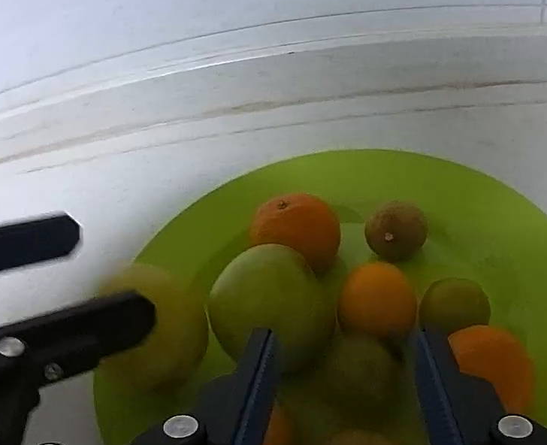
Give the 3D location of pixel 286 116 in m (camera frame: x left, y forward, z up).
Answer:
(-0.009, 0.339, 0.079)

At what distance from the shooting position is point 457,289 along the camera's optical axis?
0.167 metres

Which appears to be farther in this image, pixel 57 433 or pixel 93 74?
pixel 93 74

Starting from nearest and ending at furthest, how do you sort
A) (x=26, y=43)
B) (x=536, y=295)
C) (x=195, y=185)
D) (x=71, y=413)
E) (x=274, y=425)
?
(x=274, y=425), (x=536, y=295), (x=71, y=413), (x=195, y=185), (x=26, y=43)

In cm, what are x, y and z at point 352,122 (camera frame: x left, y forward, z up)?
(-5.5, 31.9, 7.1)

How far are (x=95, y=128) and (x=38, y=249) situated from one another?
0.764 ft

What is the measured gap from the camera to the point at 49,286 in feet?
0.855

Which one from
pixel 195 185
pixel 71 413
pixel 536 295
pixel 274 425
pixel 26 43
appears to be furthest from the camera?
pixel 26 43

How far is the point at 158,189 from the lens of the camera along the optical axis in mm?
305

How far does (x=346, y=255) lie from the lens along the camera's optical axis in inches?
8.78

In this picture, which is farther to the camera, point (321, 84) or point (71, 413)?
point (321, 84)

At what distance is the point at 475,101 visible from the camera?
0.309 m

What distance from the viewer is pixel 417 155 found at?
0.242 meters

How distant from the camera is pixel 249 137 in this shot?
0.328 meters

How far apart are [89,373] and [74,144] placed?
23.7 cm

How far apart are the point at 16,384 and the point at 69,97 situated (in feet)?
1.031

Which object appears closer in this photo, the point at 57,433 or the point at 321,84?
the point at 57,433

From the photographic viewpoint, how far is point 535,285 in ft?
0.574

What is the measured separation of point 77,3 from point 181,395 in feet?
0.971

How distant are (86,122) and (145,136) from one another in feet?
0.196

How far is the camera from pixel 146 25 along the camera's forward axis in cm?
32.4

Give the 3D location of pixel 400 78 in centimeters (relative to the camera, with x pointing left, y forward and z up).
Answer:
(-9.4, 32.7, 10.9)

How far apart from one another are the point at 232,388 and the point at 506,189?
0.177 metres
